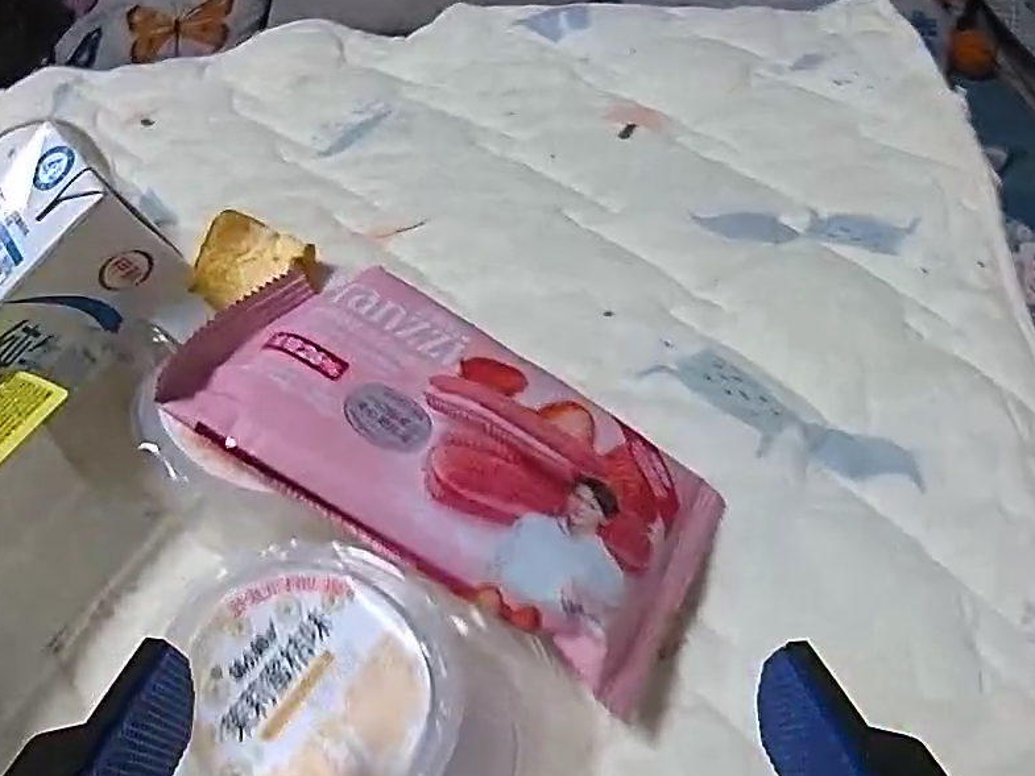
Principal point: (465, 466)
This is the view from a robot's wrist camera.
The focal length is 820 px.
Q: Using the camera axes x forward, y right, z down, what are the x, y, z coordinates of the pink wrapper in millimetres?
A: 183, -24, -7
